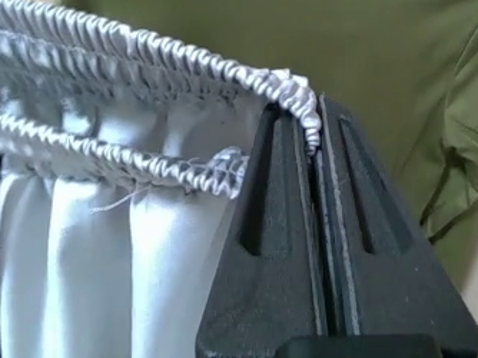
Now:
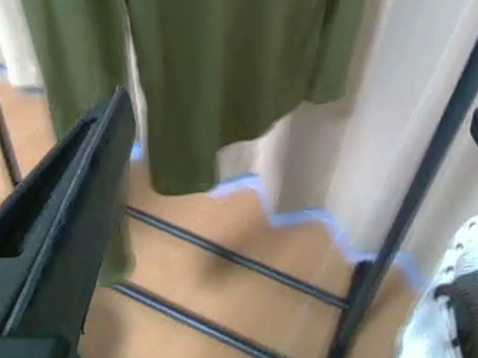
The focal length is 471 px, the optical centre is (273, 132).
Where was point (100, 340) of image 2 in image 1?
out of view
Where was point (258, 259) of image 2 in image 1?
out of view
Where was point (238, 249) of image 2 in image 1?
out of view
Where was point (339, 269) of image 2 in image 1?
out of view
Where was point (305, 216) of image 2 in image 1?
out of view
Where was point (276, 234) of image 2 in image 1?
out of view
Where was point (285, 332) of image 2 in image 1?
out of view
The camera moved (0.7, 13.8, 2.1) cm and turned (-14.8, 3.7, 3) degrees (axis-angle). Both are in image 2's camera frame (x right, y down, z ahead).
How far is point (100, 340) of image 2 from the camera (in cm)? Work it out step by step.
In image 1: out of view, so can't triangulate
Depth by eye ≈ 83.9 cm
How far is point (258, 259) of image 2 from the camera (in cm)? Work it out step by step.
In image 1: out of view, so can't triangulate
Depth by eye ≈ 97.2 cm
